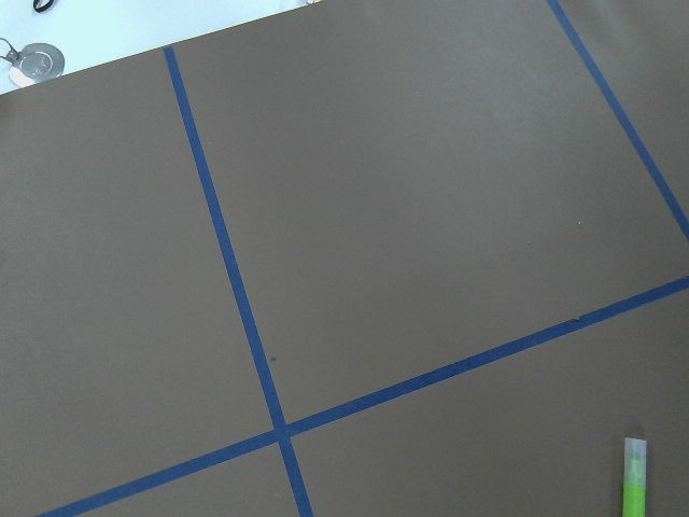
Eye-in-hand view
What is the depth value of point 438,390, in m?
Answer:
Roughly 0.421m.
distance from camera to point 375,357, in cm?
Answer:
I'd estimate 42.9cm.
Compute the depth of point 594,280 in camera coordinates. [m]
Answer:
Somewhere near 0.447m.
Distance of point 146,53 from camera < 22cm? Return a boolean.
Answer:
false
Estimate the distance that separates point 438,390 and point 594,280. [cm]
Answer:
Straight line: 17.3cm.
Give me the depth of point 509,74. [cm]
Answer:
It's about 50.8cm away.
